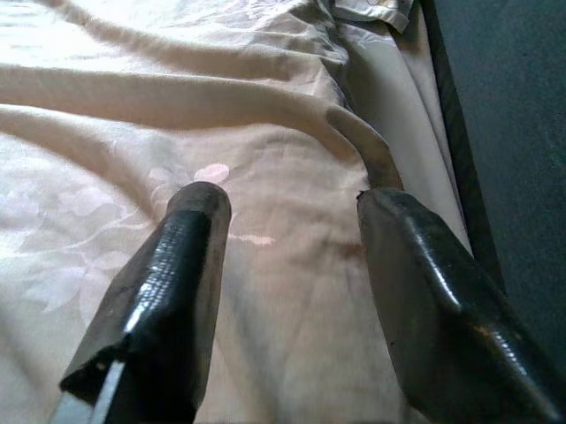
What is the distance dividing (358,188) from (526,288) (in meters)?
0.154

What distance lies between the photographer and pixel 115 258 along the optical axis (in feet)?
0.525

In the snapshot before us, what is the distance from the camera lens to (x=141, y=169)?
185mm

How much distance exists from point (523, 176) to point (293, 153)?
0.183 meters

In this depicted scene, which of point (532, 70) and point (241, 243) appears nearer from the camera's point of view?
point (241, 243)

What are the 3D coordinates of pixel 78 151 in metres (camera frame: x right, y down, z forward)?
(-0.118, -0.031, 0.208)

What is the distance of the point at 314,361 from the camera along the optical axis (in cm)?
12.9

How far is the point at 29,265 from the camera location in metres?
0.161

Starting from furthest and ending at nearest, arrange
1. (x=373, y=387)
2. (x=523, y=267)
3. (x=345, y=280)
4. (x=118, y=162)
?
1. (x=523, y=267)
2. (x=118, y=162)
3. (x=345, y=280)
4. (x=373, y=387)

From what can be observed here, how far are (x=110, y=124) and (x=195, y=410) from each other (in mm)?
191

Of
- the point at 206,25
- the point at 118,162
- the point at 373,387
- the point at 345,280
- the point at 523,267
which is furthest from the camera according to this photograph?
the point at 206,25

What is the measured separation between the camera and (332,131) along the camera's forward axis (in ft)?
0.679

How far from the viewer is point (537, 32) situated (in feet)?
0.884

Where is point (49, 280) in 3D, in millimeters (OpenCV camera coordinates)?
(-100, 33, 155)

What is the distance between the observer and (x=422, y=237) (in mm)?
69

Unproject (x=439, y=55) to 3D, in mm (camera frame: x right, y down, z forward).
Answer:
(210, -199, 475)

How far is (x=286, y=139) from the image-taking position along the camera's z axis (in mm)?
205

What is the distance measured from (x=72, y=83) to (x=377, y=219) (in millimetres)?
233

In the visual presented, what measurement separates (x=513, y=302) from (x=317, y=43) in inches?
9.49

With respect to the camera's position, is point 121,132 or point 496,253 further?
point 496,253

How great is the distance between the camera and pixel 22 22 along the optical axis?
0.332m

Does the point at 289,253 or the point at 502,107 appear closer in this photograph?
the point at 289,253

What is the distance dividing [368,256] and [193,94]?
0.162 m
